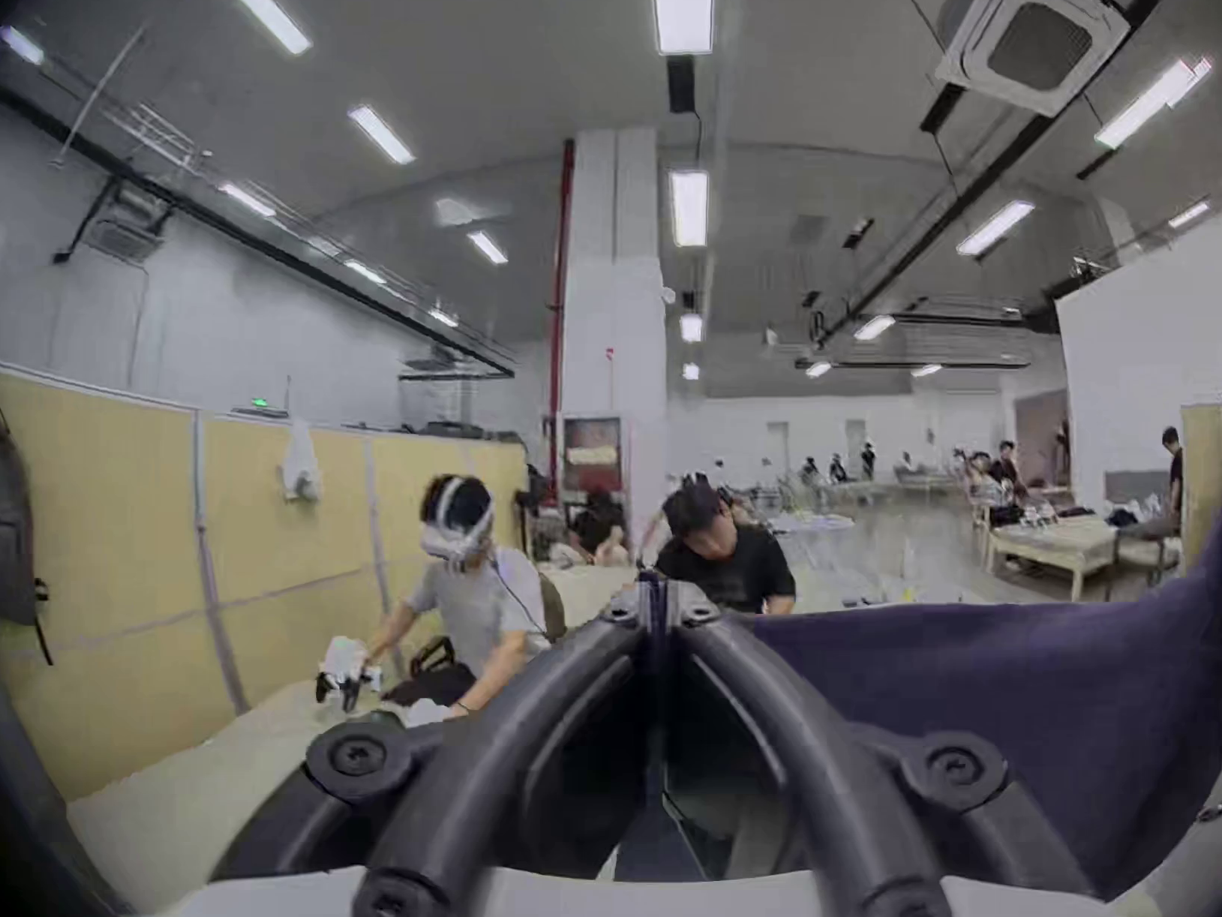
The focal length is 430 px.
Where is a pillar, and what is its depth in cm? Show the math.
Pixel: (616, 332)
Edge pixels: (564, 331), (666, 335)
Apparent size = sqrt((666 - 564)**2 + (335 - 331)**2) = 102 px
Physical size ~ 106.0 cm
Depth = focal length * physical size / apparent size = 430 * 106.0 / 102 = 446.9 cm
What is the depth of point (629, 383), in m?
4.269
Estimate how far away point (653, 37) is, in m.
3.208
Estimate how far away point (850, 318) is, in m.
6.748
